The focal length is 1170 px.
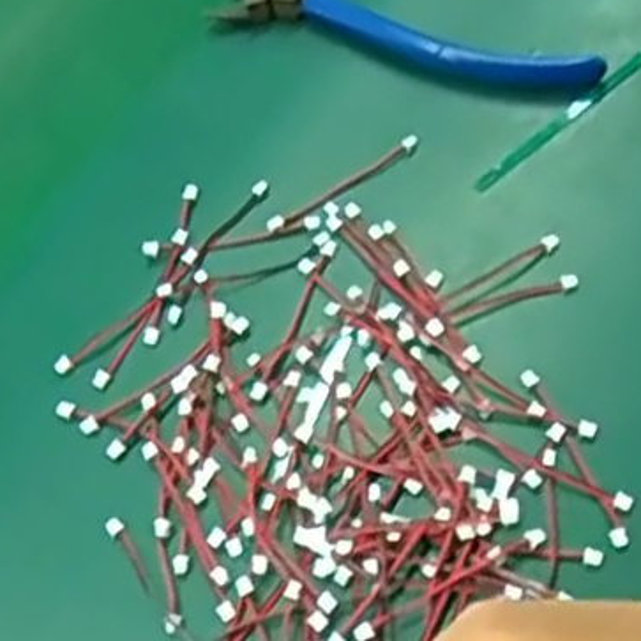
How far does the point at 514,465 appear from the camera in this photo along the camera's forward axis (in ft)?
1.096

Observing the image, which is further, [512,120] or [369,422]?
[512,120]

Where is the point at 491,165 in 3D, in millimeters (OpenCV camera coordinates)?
(57, -52, 388)

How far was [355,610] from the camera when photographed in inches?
12.70

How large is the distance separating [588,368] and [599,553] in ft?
0.184

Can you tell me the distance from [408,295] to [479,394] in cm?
4.0

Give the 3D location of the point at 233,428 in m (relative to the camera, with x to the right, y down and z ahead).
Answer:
(-0.026, 0.032, 0.353)

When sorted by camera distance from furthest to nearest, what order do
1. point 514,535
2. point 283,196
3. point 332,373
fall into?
1. point 283,196
2. point 332,373
3. point 514,535

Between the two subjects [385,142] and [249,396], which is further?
[385,142]

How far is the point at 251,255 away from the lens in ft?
1.255

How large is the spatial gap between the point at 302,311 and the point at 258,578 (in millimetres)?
86

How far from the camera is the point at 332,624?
12.68 inches

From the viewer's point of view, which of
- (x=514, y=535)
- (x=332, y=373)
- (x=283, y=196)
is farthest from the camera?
(x=283, y=196)

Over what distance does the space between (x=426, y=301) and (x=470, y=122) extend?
7.2 cm

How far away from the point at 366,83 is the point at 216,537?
16.6cm

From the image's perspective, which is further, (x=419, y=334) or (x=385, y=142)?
(x=385, y=142)

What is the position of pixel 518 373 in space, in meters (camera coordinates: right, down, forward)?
(0.059, 0.016, 0.349)

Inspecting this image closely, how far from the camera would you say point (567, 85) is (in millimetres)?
395

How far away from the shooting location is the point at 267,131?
15.85 inches

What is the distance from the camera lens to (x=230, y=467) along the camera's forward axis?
34.7 cm

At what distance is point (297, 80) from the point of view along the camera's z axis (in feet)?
1.353

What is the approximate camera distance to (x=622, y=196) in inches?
14.64

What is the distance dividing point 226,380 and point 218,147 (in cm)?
8.9
